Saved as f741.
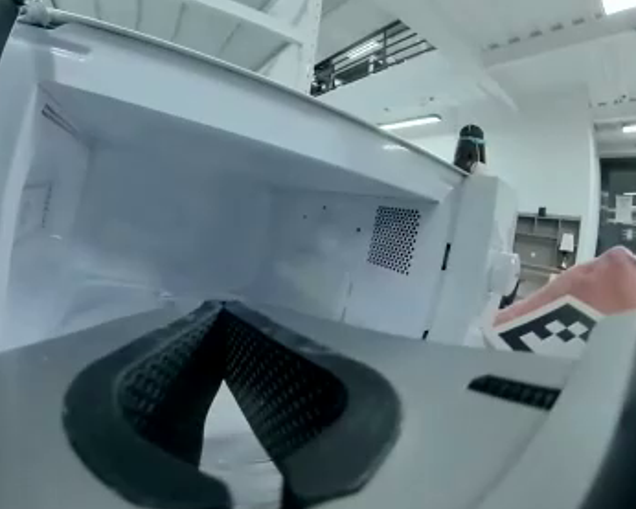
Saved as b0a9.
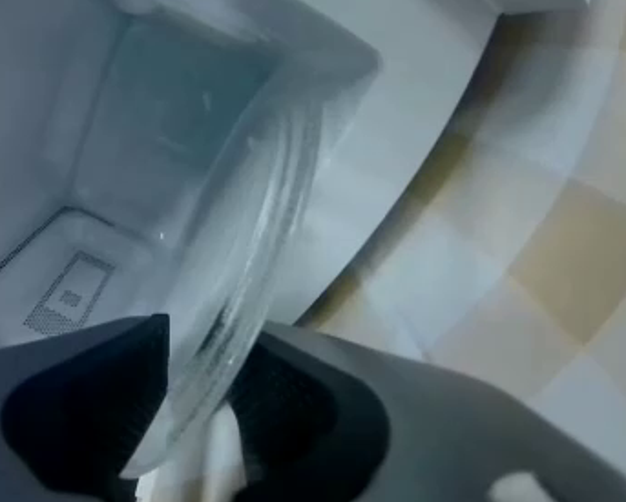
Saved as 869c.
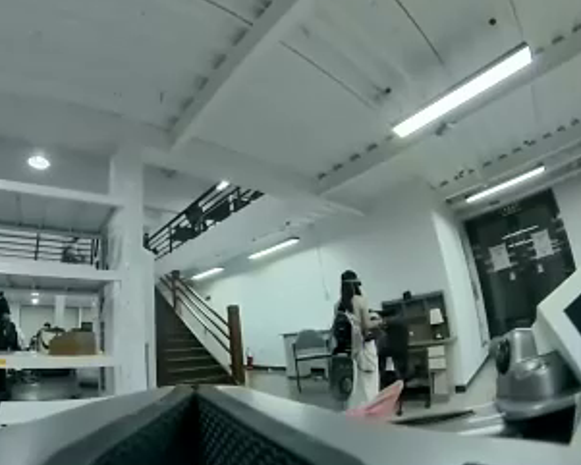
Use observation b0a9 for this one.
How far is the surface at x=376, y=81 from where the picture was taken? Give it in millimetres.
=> 75 millimeters
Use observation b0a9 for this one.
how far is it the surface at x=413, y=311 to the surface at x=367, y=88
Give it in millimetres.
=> 75 millimeters
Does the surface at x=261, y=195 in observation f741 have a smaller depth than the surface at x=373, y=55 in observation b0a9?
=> no
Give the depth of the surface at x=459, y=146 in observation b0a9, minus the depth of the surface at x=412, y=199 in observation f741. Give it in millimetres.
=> -137 millimeters
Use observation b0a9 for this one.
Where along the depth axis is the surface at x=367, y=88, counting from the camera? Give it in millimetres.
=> 76 millimeters
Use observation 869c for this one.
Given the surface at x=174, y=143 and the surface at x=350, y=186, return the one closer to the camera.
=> the surface at x=174, y=143
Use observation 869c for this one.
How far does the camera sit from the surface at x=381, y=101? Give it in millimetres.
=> 2614 millimeters
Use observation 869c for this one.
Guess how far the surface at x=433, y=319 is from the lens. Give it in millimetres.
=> 3741 millimeters
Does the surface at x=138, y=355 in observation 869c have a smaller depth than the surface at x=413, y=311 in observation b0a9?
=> no
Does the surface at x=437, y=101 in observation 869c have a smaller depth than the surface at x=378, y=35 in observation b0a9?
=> no
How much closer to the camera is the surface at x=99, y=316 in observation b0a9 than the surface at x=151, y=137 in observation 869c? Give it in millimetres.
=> 1967 millimeters
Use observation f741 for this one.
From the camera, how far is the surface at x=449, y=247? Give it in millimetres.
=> 262 millimeters
